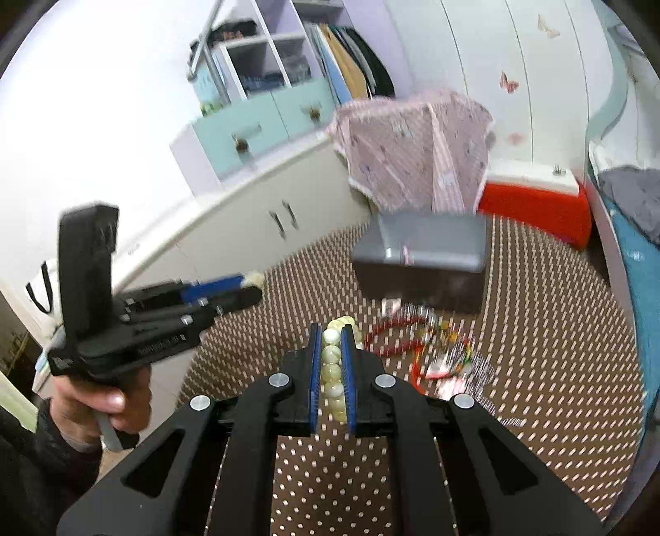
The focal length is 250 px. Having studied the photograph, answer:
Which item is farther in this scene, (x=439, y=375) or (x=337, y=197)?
(x=337, y=197)

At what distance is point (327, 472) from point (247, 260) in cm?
77.3

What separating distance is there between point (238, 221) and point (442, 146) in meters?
0.76

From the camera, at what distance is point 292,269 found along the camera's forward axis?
1.333 feet

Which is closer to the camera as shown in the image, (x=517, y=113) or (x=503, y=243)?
(x=503, y=243)

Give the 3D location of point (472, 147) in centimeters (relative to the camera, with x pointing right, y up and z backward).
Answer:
(71.1, 59.9, -100.8)

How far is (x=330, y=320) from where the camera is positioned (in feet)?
0.98

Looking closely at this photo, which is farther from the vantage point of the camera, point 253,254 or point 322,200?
point 322,200

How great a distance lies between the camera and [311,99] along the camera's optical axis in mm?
989

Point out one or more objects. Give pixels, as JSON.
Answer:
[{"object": "pale green bead bracelet", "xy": [334, 367]}, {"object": "box", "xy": [425, 260]}]

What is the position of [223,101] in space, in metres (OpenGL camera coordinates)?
(-0.407, 0.648, -0.768)

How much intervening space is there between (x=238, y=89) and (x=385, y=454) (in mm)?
1098

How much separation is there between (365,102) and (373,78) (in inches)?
11.40

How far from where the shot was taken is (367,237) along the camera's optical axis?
11.54 inches

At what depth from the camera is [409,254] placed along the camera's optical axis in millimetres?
331

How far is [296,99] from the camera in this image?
36.85 inches

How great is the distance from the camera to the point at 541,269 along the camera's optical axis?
22.9 centimetres

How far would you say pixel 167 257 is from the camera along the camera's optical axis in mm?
645
